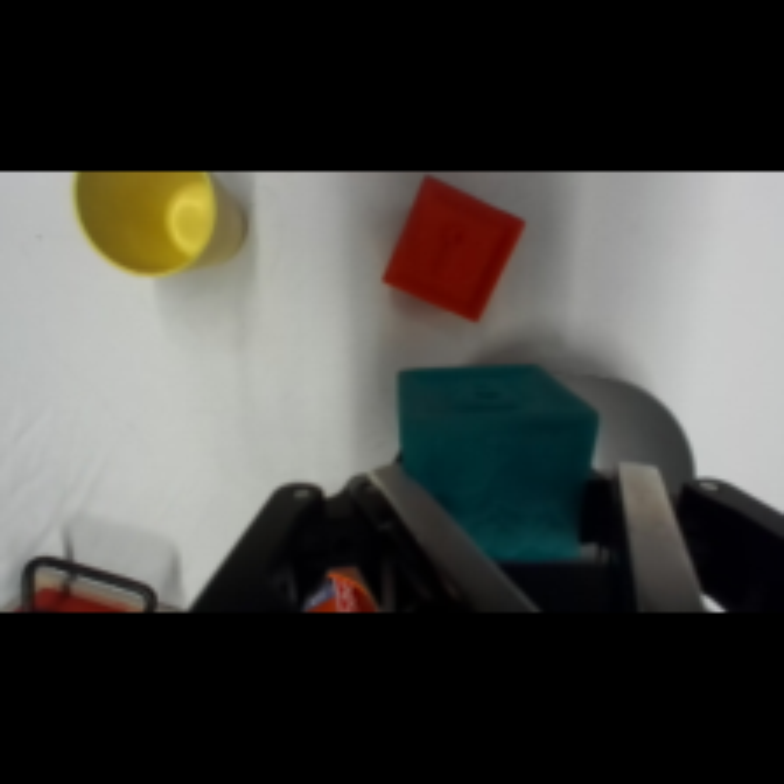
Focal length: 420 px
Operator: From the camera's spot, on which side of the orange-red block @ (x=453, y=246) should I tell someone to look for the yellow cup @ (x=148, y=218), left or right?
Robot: left
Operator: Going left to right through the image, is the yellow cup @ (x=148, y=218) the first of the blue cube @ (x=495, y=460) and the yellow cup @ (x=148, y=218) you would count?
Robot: yes
